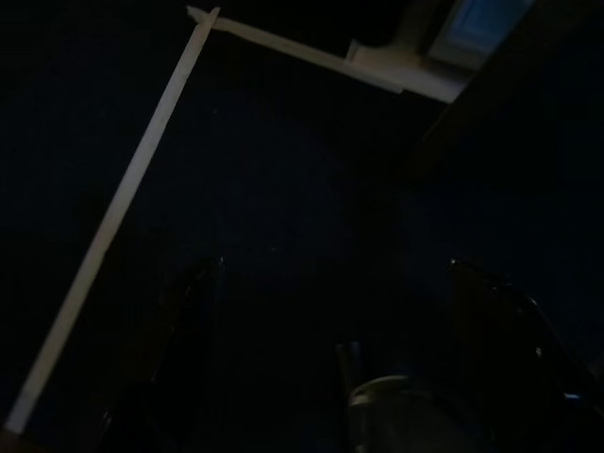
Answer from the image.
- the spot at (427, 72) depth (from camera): 52.8 cm
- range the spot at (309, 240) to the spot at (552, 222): 32.0 cm
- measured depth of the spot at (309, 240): 48.3 cm
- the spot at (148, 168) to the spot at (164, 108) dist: 8.4 cm
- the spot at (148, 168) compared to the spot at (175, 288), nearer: The spot at (175, 288)
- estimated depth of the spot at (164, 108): 50.5 cm
